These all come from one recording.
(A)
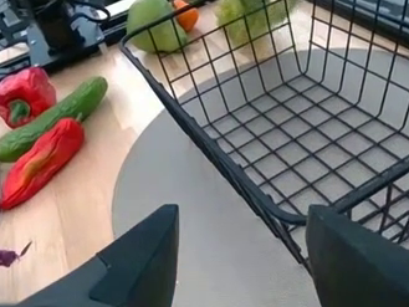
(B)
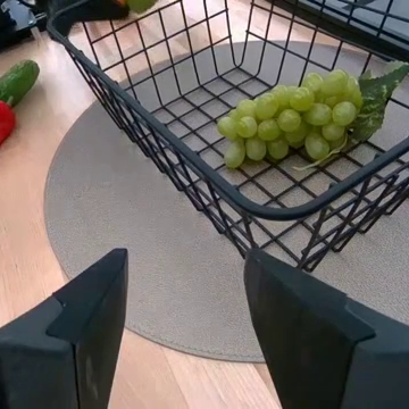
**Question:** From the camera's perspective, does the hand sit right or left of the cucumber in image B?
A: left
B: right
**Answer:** B

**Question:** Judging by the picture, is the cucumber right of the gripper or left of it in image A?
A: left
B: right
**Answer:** A

